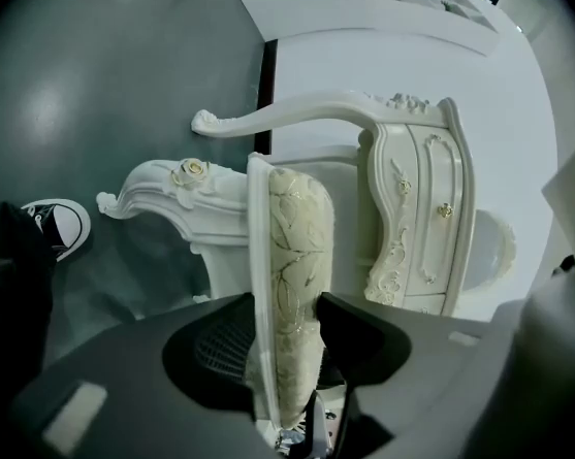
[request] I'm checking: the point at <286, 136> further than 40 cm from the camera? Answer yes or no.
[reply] Yes.
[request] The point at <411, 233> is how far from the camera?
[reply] 27.8 cm.
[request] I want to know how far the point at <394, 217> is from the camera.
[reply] 28.0 cm.
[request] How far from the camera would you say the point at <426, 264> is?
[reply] 27.9 cm.
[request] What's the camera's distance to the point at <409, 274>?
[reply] 29.3 cm.
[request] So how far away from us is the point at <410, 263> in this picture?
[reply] 28.9 cm.
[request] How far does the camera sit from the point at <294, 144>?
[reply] 73.4 cm.
